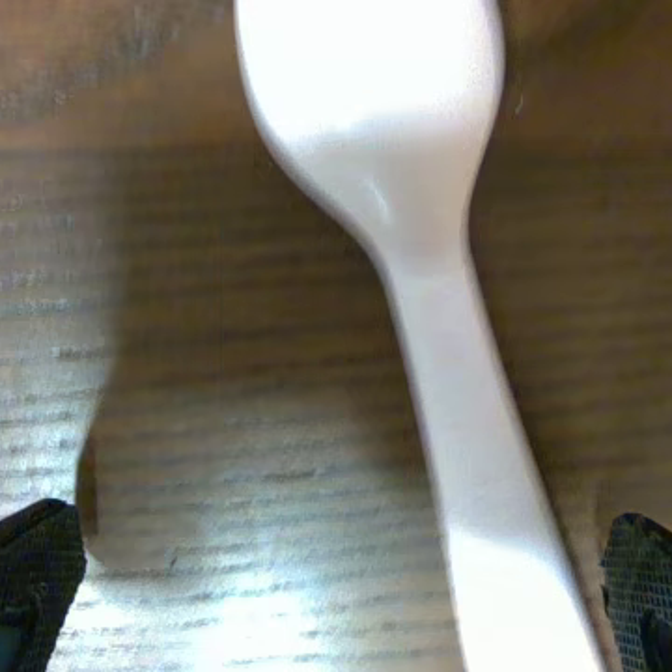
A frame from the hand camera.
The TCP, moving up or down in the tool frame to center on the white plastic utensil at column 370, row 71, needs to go 0.07 m up.
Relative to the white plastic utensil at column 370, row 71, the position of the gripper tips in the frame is lower.
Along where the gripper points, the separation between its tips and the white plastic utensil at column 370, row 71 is 0.02 m.
